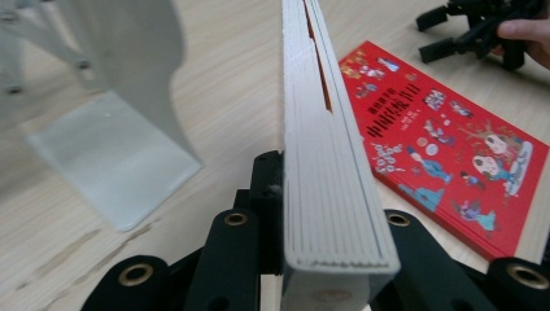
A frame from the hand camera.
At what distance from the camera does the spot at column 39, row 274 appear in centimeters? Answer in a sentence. The spot at column 39, row 274 sits 19.4 centimetres from the camera.
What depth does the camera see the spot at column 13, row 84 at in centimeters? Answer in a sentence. The spot at column 13, row 84 has a depth from the camera of 22.1 centimetres.
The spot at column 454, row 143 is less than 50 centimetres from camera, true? Yep.
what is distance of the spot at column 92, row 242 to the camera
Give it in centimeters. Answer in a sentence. The spot at column 92, row 242 sits 20.9 centimetres from the camera.
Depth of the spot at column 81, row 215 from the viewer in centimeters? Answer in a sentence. By my estimate, the spot at column 81, row 215 is 21.9 centimetres from the camera.
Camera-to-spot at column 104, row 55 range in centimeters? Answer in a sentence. The image puts the spot at column 104, row 55 at a depth of 24.4 centimetres.
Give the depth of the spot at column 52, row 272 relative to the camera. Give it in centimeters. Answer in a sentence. The estimated depth of the spot at column 52, row 272 from the camera is 19.5 centimetres.
